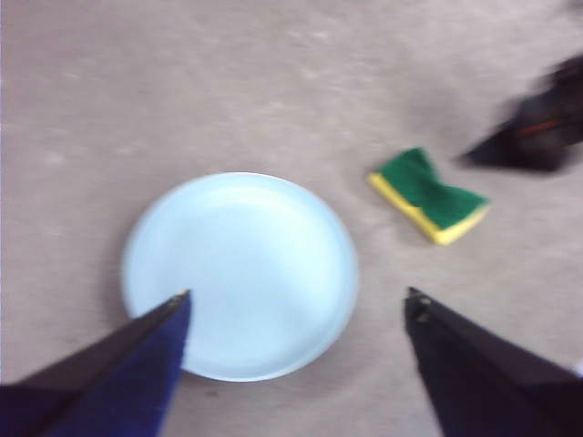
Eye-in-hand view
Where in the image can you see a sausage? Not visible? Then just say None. None
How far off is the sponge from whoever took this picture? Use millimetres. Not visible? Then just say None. about 435 mm
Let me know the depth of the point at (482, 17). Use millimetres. about 686 mm
